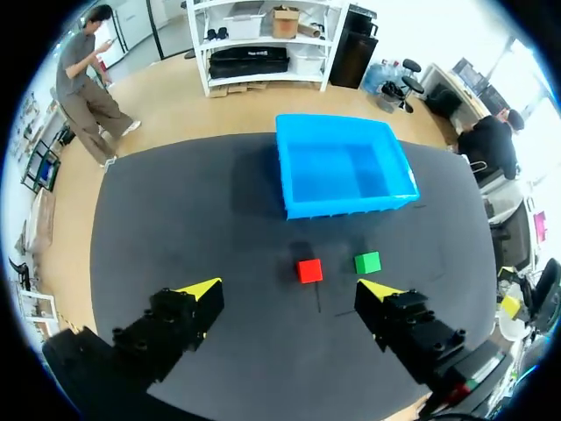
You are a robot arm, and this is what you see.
> Less than 0.4 meters from the camera: is that where the green cube located at (367, 261) is? Answer in JSON.
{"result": true}
> Less than 0.1 meters from the camera: is that where the blue plastic box located at (344, 169) is? Answer in JSON.
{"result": false}
> Less than 0.18 meters from the camera: is that where the red cube located at (308, 271) is? Answer in JSON.
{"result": false}
> Less than 0.2 meters from the camera: is that where the surface at (372, 160) is? Answer in JSON.
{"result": false}
> Less than 0.8 meters from the camera: is that where the surface at (296, 82) is? Answer in JSON.
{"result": false}
> Less than 0.6 meters from the camera: is that where the surface at (173, 113) is? Answer in JSON.
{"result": false}
